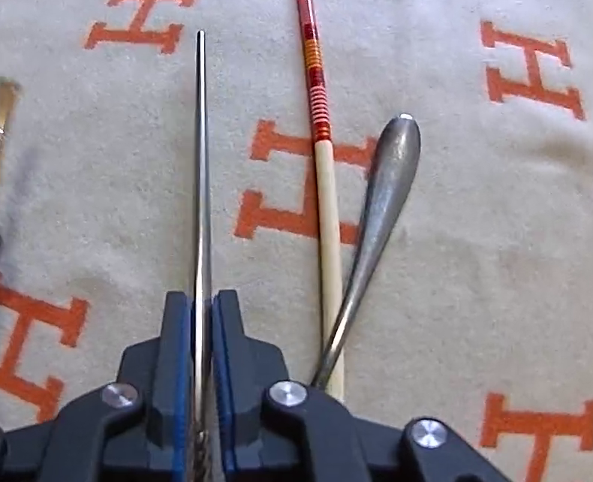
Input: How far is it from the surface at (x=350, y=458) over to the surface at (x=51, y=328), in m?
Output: Around 0.110 m.
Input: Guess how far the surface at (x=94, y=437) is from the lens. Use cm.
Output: Its depth is about 6.5 cm.
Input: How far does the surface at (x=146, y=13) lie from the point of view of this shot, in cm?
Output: The camera is 18.0 cm from the surface at (x=146, y=13).
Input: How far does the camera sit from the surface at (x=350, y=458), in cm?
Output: 6.8 cm.
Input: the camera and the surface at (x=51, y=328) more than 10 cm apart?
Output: yes
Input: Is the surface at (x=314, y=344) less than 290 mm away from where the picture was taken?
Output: yes
